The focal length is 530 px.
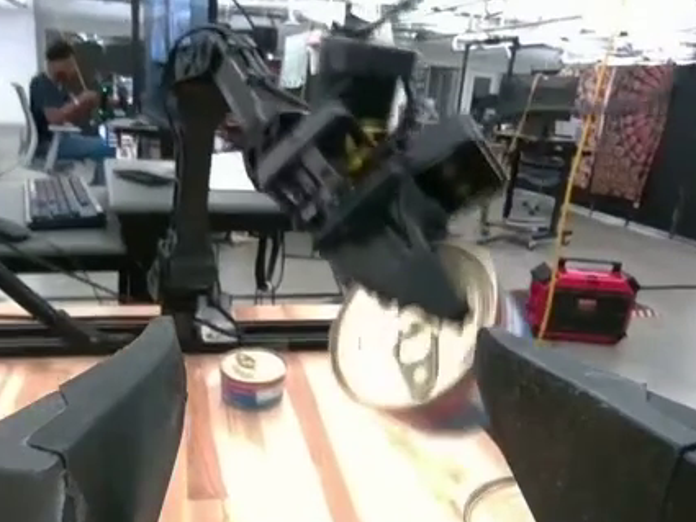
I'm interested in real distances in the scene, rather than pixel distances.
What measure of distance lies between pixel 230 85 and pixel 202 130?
0.126m

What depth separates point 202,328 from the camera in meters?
0.781

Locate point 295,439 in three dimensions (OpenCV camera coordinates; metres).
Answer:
(-0.061, 0.201, 0.598)

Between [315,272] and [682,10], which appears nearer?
[315,272]

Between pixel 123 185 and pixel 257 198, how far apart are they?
0.296 meters

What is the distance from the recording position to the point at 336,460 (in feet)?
1.874

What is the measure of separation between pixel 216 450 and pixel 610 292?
291.4cm

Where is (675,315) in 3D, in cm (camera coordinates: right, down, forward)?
(212.4, 35.2, 372.2)

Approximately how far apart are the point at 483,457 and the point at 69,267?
2.502 feet

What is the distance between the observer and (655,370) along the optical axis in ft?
9.562

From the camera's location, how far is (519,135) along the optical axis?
16.321 ft

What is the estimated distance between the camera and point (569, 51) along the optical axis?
5.523 metres

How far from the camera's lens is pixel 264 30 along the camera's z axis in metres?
1.394

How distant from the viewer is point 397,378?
0.840 ft

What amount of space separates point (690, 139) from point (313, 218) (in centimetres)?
628.6

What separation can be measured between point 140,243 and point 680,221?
19.572 ft

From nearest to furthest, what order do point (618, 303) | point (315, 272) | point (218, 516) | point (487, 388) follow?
point (487, 388)
point (218, 516)
point (618, 303)
point (315, 272)

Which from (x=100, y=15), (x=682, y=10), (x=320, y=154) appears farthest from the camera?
(x=682, y=10)

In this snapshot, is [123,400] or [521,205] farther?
[521,205]

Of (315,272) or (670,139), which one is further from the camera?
(670,139)

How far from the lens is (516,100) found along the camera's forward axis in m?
5.025

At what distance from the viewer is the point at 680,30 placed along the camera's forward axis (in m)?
5.447

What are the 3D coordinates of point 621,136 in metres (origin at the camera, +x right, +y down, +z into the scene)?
(2.897, -1.338, 6.006)
